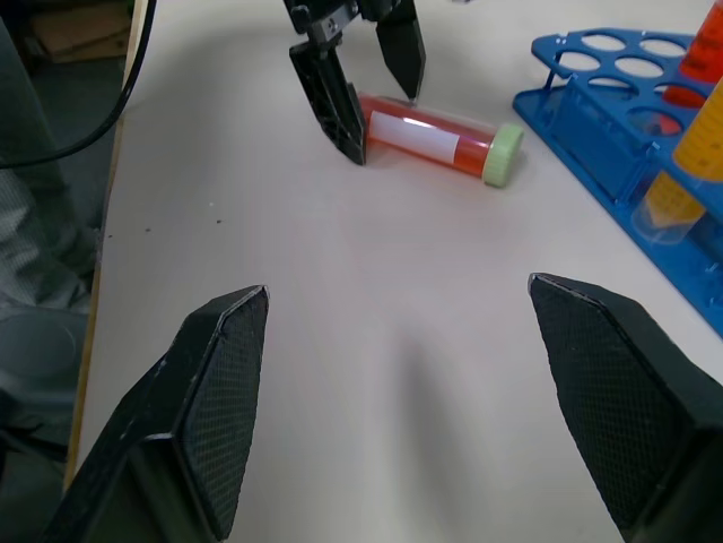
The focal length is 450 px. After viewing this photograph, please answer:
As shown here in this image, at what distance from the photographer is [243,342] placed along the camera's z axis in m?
0.082

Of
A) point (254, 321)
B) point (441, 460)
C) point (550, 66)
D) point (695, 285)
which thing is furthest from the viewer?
point (550, 66)

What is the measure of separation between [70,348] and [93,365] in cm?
24.1

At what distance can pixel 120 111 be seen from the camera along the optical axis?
0.304 meters

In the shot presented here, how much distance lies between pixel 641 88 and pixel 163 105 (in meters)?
0.307

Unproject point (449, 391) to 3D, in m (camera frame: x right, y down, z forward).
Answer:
(0.038, 0.049, 0.178)

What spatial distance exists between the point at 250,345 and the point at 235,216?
0.558ft

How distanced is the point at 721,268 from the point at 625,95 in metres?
0.121

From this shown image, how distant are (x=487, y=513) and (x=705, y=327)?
0.144 metres

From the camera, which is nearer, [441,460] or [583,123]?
[441,460]

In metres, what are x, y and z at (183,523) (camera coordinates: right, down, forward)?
(-0.024, 0.035, 0.061)

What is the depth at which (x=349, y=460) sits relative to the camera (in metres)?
0.163

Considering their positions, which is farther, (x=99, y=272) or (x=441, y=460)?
(x=99, y=272)

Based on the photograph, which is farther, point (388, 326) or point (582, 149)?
point (582, 149)

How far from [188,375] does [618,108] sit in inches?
10.84

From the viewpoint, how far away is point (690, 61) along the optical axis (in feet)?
0.876

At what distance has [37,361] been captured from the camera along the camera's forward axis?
358 millimetres

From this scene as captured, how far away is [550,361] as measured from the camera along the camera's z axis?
92 mm

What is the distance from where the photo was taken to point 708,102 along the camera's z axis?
0.193 meters

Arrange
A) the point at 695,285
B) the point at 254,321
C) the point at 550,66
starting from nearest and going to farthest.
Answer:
the point at 254,321, the point at 695,285, the point at 550,66

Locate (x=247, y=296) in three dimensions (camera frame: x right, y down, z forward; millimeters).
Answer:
(-21, 5, 89)

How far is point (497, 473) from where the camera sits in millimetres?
157

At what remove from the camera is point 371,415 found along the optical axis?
0.174m
